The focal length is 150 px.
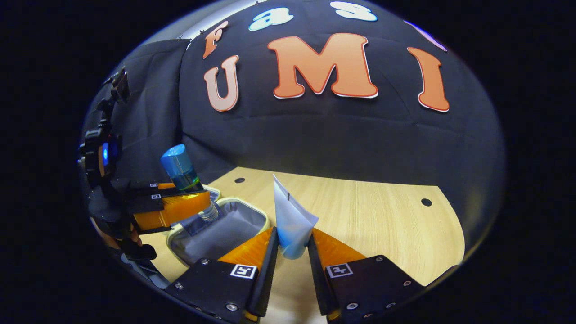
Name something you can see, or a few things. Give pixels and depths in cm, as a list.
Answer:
- pale tube [290, 220]: 10.9 cm
- suitcase [225, 225]: 37.1 cm

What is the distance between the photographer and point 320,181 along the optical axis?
581 millimetres

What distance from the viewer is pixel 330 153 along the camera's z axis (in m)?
0.523

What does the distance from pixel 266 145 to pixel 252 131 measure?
0.295 ft

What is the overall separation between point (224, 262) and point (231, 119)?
25.34 inches

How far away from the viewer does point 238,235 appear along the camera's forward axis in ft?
1.112

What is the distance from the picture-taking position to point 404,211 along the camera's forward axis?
0.346 metres

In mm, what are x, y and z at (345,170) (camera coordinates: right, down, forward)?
(220, 17, 542)

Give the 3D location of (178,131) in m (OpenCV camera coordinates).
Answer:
(-0.730, -0.262, 0.712)

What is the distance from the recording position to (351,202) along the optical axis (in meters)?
0.444

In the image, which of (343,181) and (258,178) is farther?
(258,178)

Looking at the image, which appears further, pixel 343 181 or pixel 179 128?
pixel 179 128

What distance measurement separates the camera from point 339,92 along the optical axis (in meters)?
0.373

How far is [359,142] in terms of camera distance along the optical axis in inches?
17.84

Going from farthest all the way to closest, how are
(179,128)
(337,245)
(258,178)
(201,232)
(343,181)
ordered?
1. (179,128)
2. (258,178)
3. (343,181)
4. (201,232)
5. (337,245)

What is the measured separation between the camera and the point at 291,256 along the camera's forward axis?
0.123 metres

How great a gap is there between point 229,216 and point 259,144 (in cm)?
36.2

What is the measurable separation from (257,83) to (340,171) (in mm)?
511
